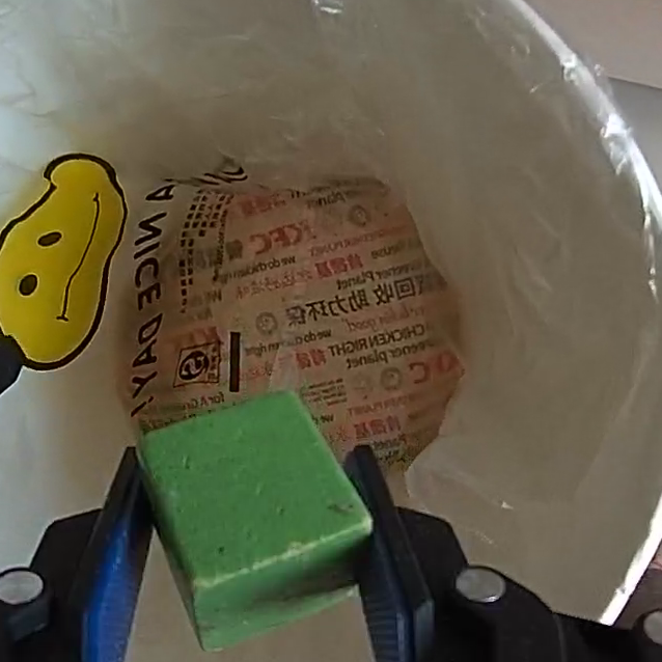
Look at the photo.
To wedge a folded napkin into the gap between the smiley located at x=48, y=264 and the green sponge block located at x=261, y=521, which side of the smiley should it go against, from the camera's view: right or left?
right

Scanning the photo bottom row first and moving up, which gets encountered earlier, the green sponge block located at x=261, y=521 or the smiley?
the green sponge block

From the camera's view, a person staring at the smiley hears 'look at the green sponge block located at x=261, y=521'. Which way do they turn, right or left?
right

